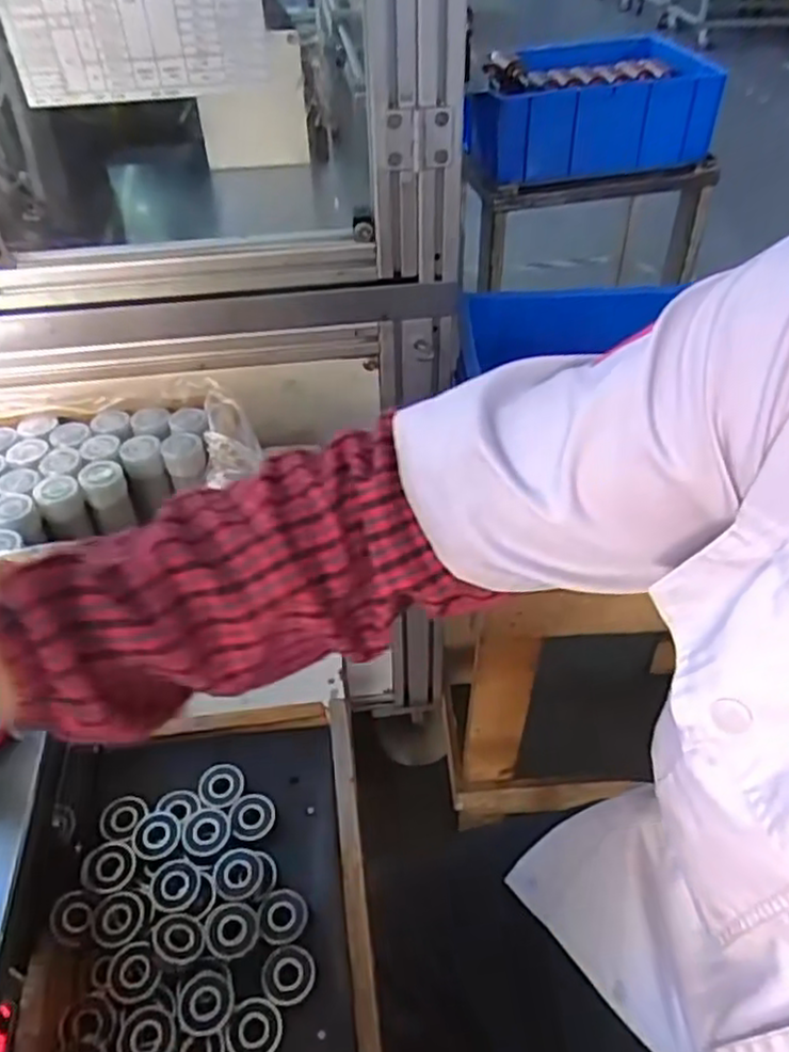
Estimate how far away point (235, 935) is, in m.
0.45
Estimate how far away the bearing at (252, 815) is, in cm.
50.8
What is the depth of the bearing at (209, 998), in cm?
42.3
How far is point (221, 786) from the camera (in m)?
0.52
